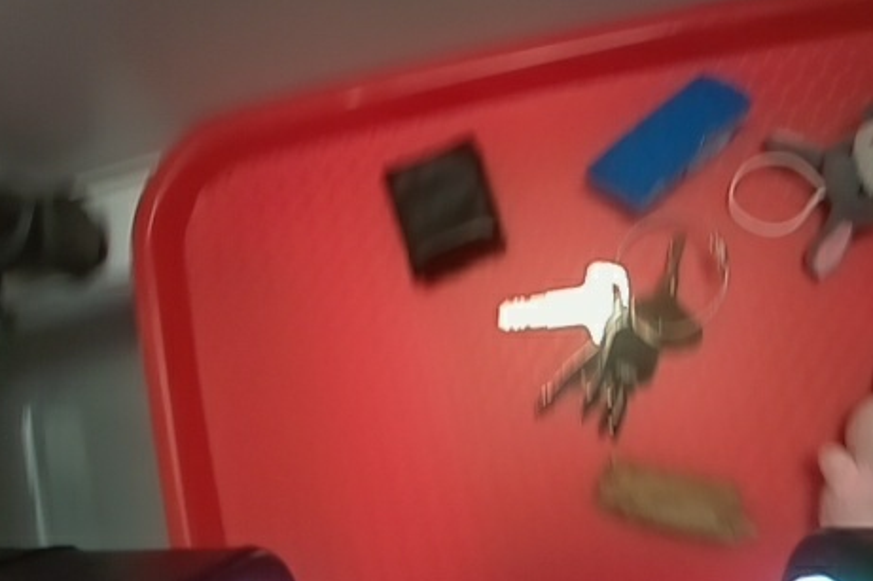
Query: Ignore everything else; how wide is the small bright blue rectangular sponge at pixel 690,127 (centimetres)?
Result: ~2.8 centimetres
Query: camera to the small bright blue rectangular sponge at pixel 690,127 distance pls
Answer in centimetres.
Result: ~25.8 centimetres
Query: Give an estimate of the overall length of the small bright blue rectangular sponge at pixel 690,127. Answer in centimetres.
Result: ~7.1 centimetres
